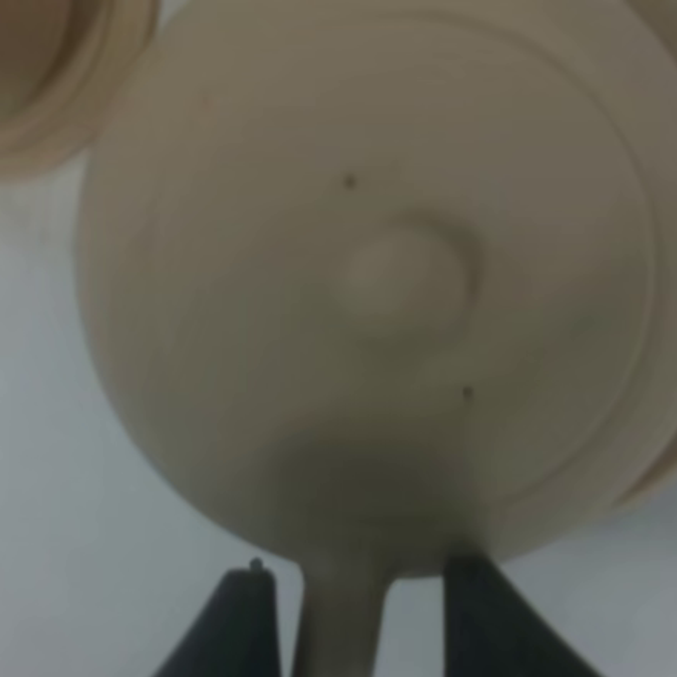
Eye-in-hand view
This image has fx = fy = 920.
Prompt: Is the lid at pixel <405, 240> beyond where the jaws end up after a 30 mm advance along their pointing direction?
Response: no

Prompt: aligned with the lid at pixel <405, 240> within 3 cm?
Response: no

